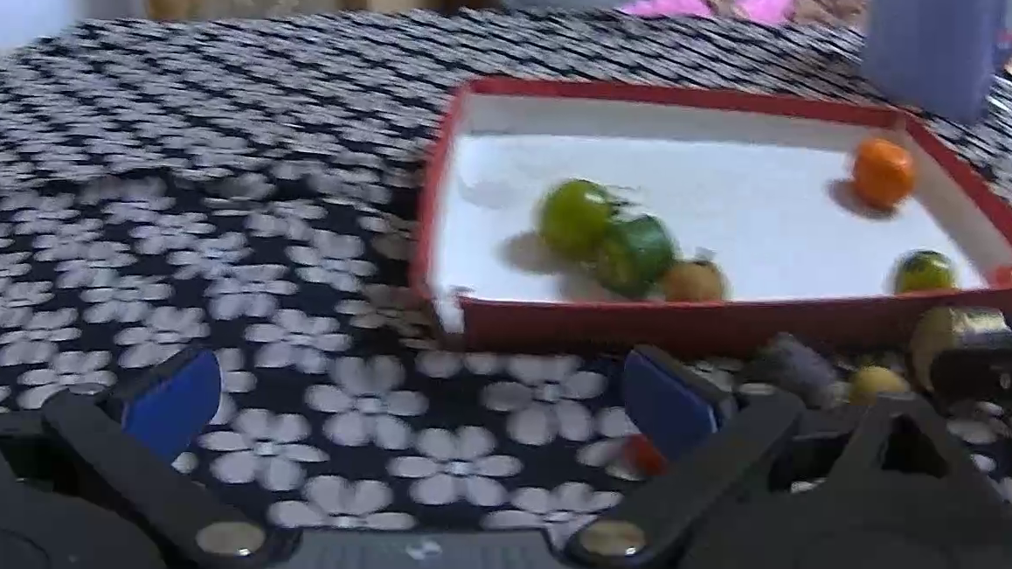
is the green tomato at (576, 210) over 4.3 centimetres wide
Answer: No
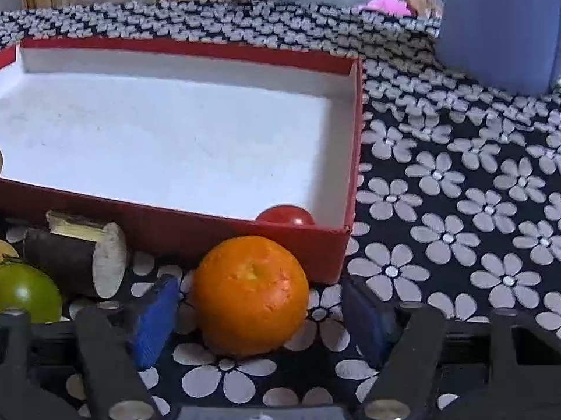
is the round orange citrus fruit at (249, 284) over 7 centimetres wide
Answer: No
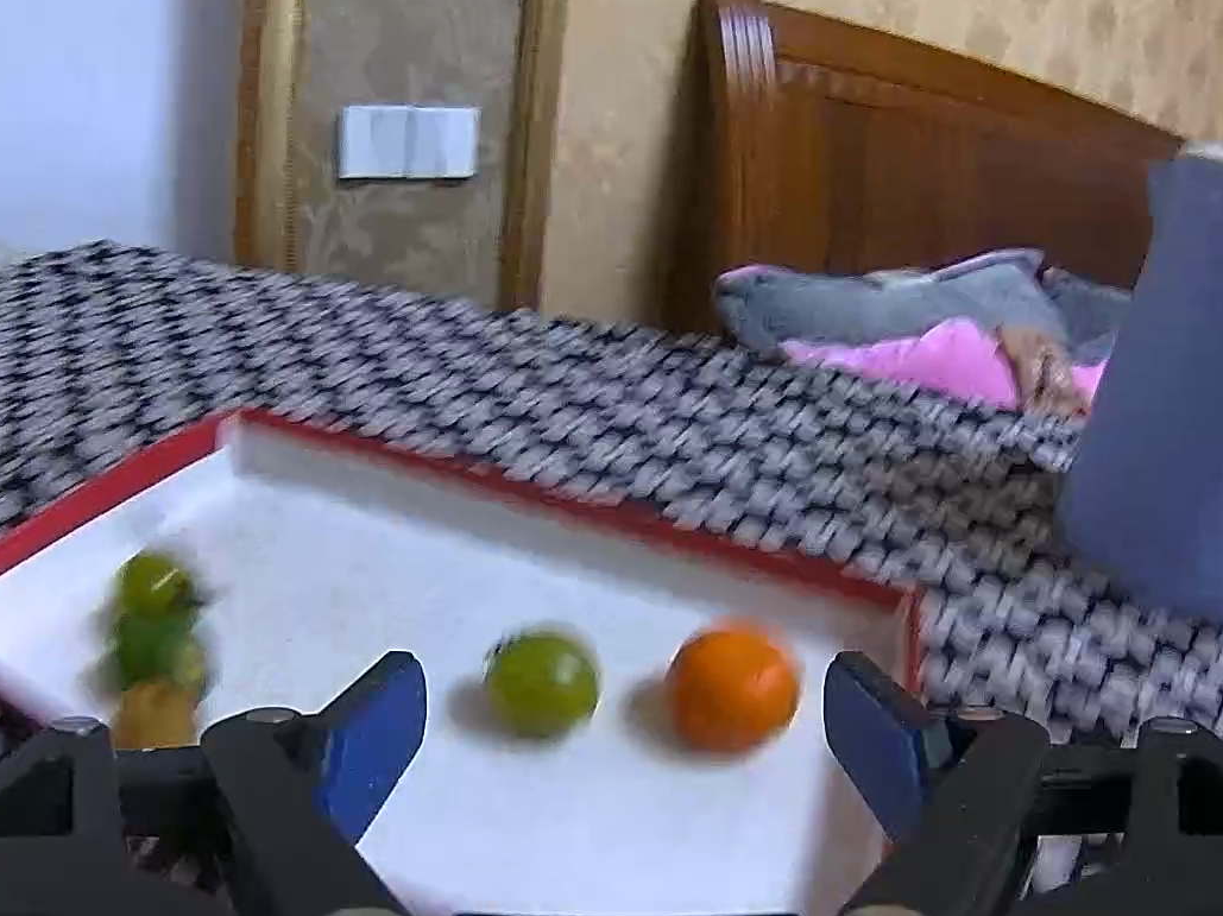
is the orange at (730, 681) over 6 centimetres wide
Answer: No
